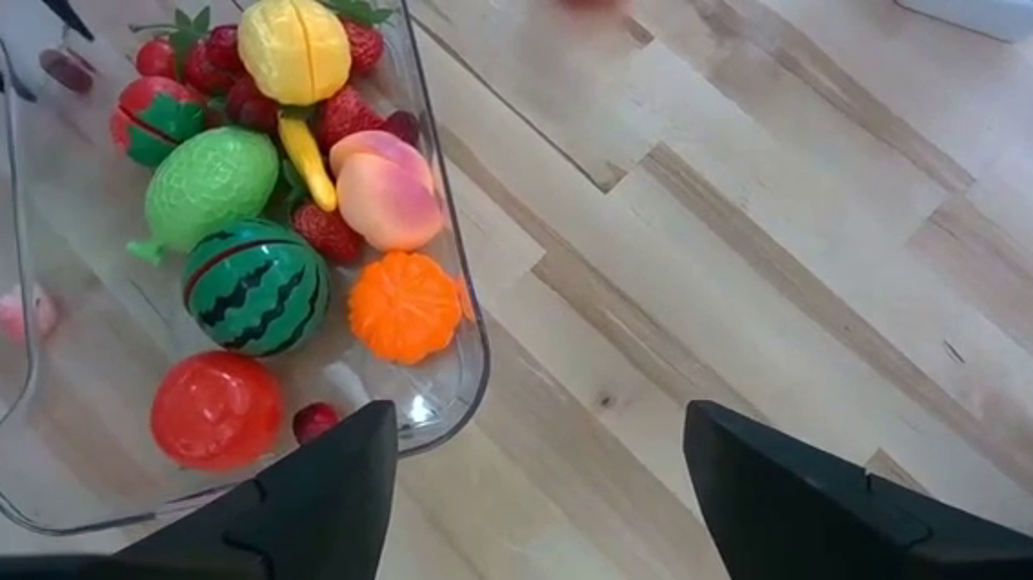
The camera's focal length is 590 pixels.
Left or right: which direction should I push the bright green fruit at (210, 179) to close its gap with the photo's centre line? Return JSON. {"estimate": "right"}
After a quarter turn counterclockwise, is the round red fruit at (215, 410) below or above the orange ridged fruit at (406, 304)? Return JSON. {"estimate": "below"}
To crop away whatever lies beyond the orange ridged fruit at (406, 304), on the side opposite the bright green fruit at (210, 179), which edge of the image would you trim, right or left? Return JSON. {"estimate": "right"}
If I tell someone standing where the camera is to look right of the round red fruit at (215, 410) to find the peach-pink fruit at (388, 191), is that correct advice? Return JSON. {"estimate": "yes"}
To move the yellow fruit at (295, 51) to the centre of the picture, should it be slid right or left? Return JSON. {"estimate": "right"}
